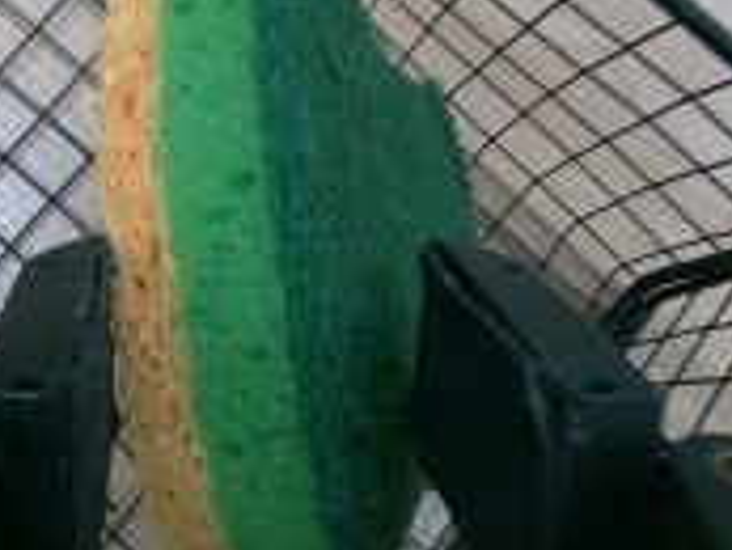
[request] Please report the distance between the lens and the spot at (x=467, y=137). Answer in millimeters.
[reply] About 210 millimeters.
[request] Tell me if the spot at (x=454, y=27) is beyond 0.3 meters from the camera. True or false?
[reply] false
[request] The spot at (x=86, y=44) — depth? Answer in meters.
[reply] That's 0.19 meters.
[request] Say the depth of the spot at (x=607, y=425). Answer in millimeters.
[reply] It's about 73 millimeters away.
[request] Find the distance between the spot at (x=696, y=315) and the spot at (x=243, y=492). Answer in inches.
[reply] ~6 inches
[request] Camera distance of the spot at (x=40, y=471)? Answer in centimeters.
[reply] Somewhere near 7 centimeters.
